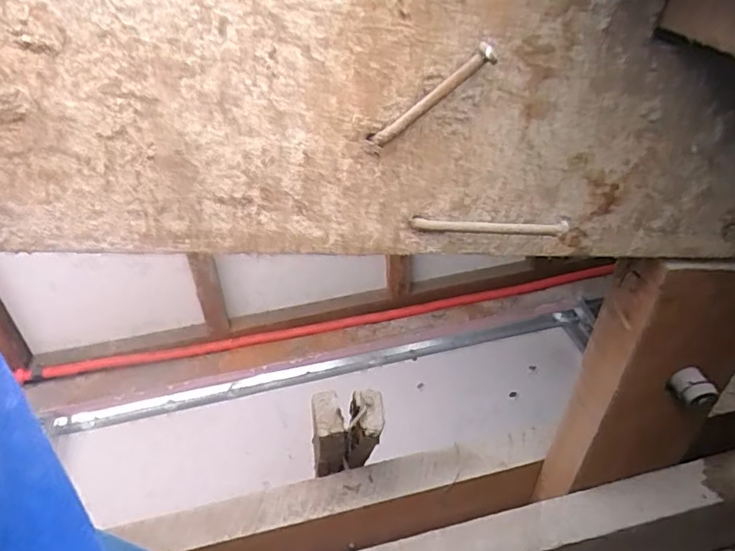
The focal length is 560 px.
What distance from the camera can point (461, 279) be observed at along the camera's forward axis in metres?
1.405

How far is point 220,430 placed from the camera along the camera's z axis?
1.169 m

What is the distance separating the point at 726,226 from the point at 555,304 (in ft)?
3.503

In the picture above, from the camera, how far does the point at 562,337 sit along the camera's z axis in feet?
4.398

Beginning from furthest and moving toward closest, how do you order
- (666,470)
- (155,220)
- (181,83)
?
(666,470)
(155,220)
(181,83)

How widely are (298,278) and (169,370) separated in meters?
0.355

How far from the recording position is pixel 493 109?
0.254 m

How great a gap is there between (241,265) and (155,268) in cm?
18.6

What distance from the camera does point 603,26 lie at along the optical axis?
0.810 ft

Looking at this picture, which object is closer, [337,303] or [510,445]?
[510,445]

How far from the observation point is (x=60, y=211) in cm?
23.1

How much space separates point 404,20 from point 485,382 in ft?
3.686

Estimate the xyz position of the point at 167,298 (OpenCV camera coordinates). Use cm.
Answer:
(-44.9, 5.2, 125.5)

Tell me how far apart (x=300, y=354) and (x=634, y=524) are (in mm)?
896

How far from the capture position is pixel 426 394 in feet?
4.135

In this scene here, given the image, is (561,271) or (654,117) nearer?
(654,117)

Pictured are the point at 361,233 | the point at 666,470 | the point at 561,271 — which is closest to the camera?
the point at 361,233

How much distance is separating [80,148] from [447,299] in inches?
47.28

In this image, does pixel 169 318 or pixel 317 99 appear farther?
pixel 169 318

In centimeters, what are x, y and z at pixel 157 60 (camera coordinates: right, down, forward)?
(-7.8, -8.0, 20.8)

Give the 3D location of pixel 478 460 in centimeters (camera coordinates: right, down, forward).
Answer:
(11.2, 18.7, 56.6)

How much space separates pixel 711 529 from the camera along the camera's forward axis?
55.1 centimetres

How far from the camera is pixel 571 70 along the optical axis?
0.253 metres
